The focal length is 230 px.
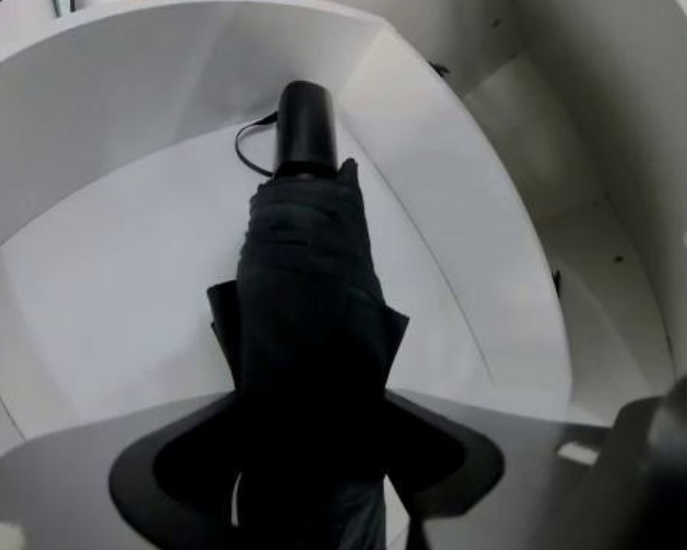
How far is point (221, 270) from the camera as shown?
110 millimetres

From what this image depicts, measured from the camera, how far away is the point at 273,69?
0.333 ft

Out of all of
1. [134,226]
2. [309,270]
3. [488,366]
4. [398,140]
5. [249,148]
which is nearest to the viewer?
[309,270]

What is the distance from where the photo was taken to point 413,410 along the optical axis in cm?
6.8

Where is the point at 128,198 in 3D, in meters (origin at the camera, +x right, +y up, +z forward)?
(-0.113, 0.042, 0.089)

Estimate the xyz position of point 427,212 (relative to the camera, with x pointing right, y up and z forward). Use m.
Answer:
(0.066, 0.049, 0.176)

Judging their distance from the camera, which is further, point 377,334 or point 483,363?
point 483,363

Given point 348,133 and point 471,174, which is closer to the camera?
point 471,174

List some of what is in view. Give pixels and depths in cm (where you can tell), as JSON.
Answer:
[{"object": "umbrella", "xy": [303, 276], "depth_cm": 6.7}, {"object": "open drawer", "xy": [121, 78]}]

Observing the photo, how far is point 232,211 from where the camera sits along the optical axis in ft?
0.387

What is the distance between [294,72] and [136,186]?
4.55 inches

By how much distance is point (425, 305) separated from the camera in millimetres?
177

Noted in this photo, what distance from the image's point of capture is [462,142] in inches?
5.16

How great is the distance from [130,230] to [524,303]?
0.850 ft

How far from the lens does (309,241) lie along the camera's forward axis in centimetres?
7.2

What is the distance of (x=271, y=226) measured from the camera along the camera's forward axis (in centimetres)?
7.2

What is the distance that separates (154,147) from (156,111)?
0.025 meters

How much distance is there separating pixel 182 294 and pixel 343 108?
7.24 inches
